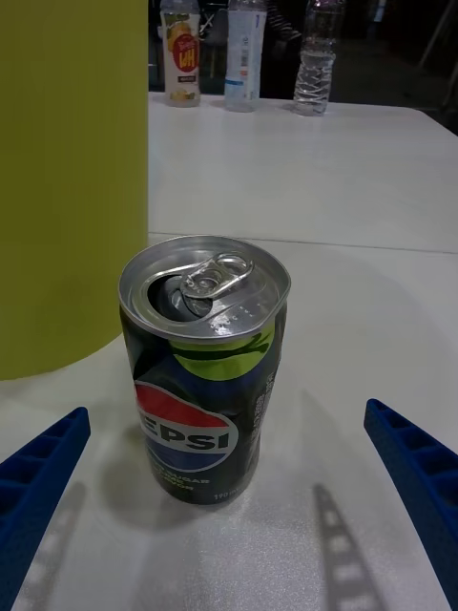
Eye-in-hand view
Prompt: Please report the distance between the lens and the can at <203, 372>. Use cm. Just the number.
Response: 10.3

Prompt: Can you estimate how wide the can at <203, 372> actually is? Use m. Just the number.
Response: 0.047

